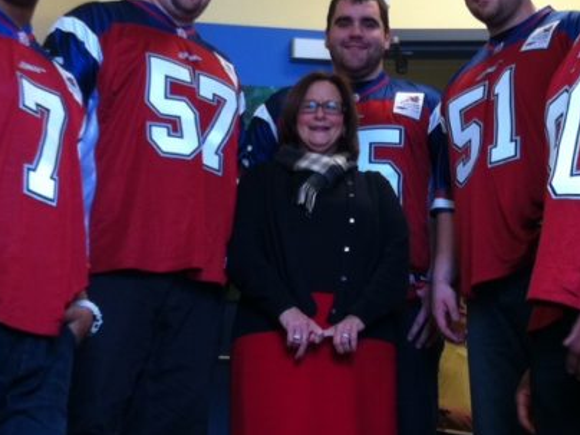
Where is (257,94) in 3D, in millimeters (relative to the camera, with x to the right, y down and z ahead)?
(-127, -493, 4195)

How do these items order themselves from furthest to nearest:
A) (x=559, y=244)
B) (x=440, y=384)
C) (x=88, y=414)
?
(x=440, y=384), (x=88, y=414), (x=559, y=244)

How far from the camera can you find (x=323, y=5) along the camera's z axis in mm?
4730

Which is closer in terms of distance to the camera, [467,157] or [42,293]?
[42,293]

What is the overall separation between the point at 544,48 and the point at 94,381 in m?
1.26

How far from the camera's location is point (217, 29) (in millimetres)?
4584

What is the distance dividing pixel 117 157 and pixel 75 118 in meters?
0.21

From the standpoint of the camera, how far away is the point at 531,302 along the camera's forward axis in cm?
211

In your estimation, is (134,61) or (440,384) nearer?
(134,61)

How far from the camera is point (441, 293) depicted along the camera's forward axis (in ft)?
8.81

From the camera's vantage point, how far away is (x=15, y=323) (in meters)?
1.98

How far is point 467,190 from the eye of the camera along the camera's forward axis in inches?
96.4

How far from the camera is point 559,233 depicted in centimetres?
188

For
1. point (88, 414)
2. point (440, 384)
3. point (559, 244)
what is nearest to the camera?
point (559, 244)

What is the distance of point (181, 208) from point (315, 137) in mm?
431

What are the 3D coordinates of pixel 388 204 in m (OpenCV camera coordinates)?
(0.25, -0.03, 2.65)

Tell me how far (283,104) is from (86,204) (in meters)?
0.65

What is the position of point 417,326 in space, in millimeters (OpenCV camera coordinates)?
(324, 275, 2698)

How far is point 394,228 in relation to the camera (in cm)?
260

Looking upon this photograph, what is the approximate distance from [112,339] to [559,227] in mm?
1014

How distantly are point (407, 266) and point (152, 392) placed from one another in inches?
26.0

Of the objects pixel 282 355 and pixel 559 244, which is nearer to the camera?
pixel 559 244

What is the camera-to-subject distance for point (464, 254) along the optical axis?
2.43 meters
